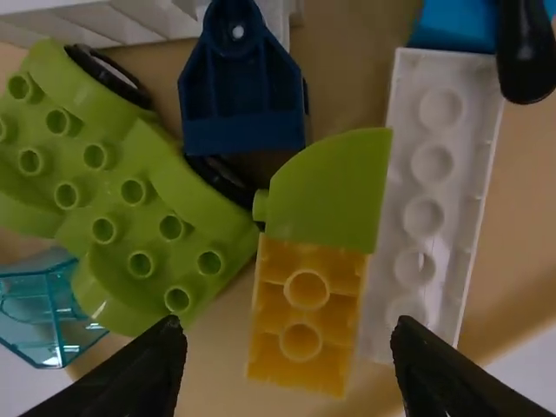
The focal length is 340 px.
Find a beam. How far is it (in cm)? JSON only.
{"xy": [426, 218], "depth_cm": 10.5}
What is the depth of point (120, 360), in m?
0.067
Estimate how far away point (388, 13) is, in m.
0.112
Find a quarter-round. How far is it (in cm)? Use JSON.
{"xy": [334, 186], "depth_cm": 8.7}
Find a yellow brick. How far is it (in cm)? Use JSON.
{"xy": [300, 369], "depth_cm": 9.8}
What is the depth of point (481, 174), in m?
0.100
